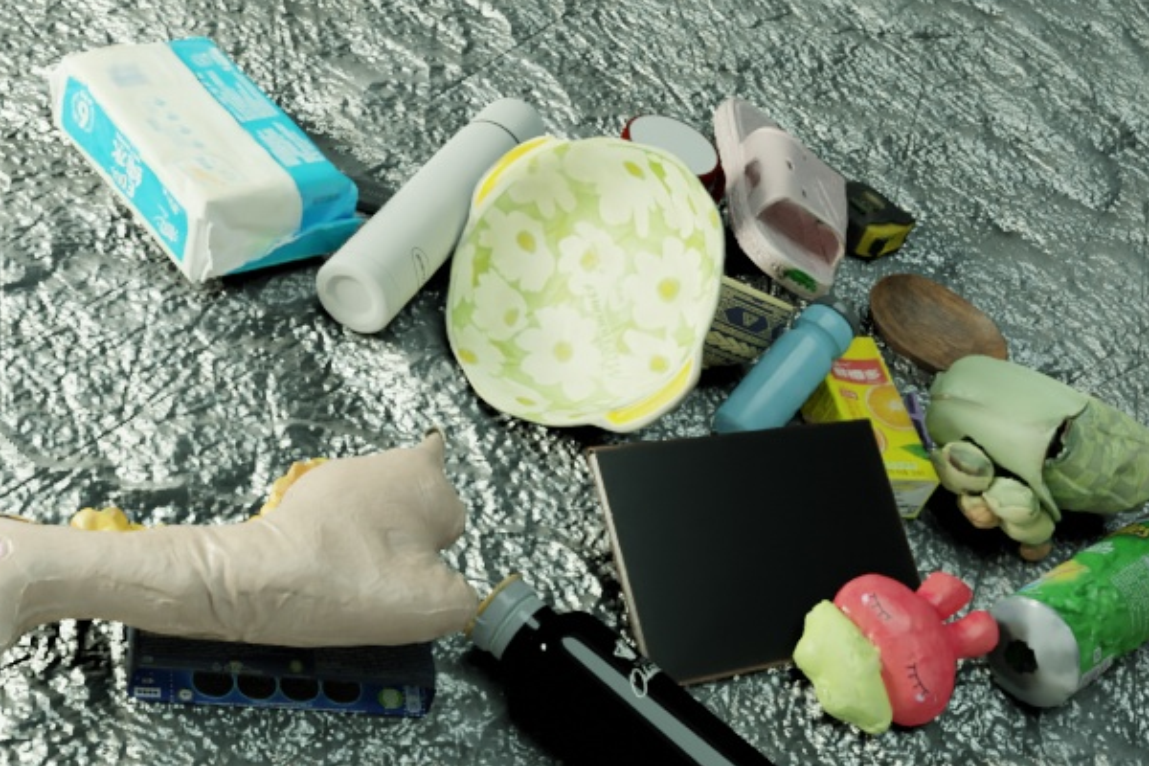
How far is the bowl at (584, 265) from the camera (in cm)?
110.4
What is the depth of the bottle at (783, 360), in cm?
115.7
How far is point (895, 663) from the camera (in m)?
1.004
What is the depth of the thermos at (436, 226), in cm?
115.3
